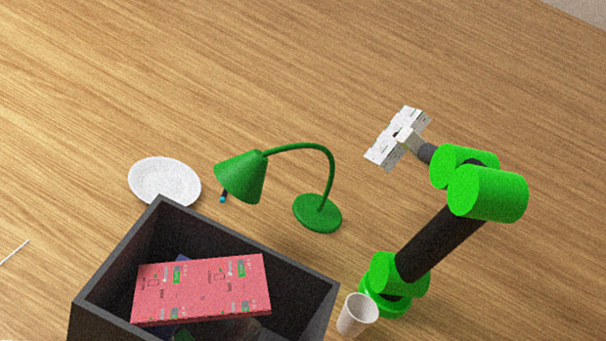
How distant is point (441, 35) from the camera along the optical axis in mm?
2832

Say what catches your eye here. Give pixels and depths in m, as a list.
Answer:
- cup (360,311): 1.319 m
- book (200,290): 0.990 m
- plate (164,180): 1.452 m

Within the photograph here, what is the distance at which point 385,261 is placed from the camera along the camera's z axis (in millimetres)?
1331

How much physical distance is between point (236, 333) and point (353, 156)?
89.5cm

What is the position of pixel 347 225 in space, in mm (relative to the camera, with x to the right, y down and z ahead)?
(121, 151, 1579)

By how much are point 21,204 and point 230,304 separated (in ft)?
1.99

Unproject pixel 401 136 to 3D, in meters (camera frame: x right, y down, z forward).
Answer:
(0.231, -0.081, 1.370)

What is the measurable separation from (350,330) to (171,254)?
431mm

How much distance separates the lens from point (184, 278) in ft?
3.34

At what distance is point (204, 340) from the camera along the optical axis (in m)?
1.16

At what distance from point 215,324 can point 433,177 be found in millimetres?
571

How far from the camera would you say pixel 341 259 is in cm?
147.4

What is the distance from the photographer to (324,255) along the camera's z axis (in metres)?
1.46

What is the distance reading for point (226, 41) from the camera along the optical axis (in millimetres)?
2093

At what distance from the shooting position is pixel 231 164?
1.23m
